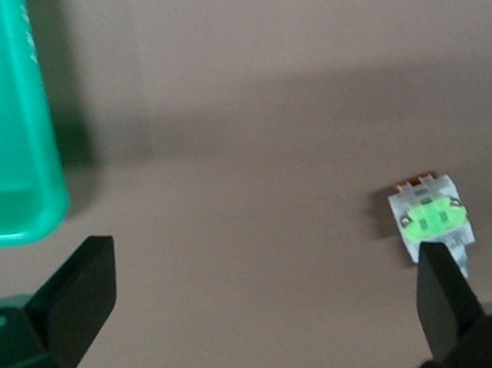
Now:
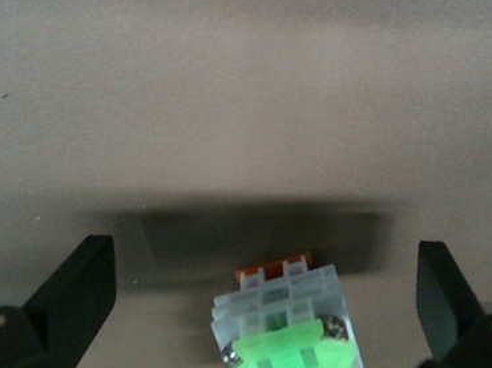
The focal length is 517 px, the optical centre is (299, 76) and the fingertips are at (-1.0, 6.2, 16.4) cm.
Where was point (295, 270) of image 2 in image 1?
[427, 180]
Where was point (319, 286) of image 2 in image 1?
[442, 184]
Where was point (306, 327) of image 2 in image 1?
[441, 201]
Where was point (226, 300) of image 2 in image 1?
[395, 197]
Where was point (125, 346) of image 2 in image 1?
[340, 230]
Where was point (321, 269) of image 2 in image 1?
[440, 177]
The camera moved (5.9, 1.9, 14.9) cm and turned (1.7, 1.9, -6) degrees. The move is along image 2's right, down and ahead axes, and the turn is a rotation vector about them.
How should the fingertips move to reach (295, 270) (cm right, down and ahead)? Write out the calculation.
Match in image 1: (427, 180)
Lens distortion: small
Without the rotation = (427, 180) rotated by (-1.7, -1.9, 6) degrees = (397, 207)
Parallax in x = 397 - 295 = 102 px
Pixels from centre = 397 - 299 = 98 px
Depth = (focal length × move right - pixels from centre × move ahead) / parallax = (517 × 5.9 - 98 × 14.9) / 102 = (3050.3 - 1460.2) / 102 = 1590.1 / 102 = 15.6 cm
Right of the camera = (x - centre x) × depth / focal length = (295 - 299) × 15.6 / 517 = -0.1 cm
Down from the camera = (y - centre y) × depth / focal length = (270 - 76) × 15.6 / 517 = 5.9 cm
From the fingertips = (right, down, depth) - fingertips = (-0.1, 5.9, 15.6) - (-1.0, 6.2, 16.4) = (0.9, -0.3, -0.8) cm
Would closing now pinch that exact spot? yes
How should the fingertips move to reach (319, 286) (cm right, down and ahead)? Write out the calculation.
Match in image 1: (442, 184)
Lens distortion: small
Without the rotation = (442, 184) rotated by (-1.7, -1.9, 6) degrees = (412, 213)
Parallax in x = 412 - 319 = 93 px
Pixels from centre = 412 - 299 = 113 px
Depth = (focal length × move right - pixels from centre × move ahead) / parallax = (517 × 5.9 - 113 × 14.9) / 93 = (3050.3 - 1683.7) / 93 = 1366.6 / 93 = 14.7 cm
Right of the camera = (x - centre x) × depth / focal length = (319 - 299) × 14.7 / 517 = 0.6 cm
Down from the camera = (y - centre y) × depth / focal length = (286 - 76) × 14.7 / 517 = 6.0 cm
From the fingertips = (right, down, depth) - fingertips = (0.6, 6.0, 14.7) - (-1.0, 6.2, 16.4) = (1.6, -0.2, -1.7) cm
Would closing now pinch that exact spot? yes
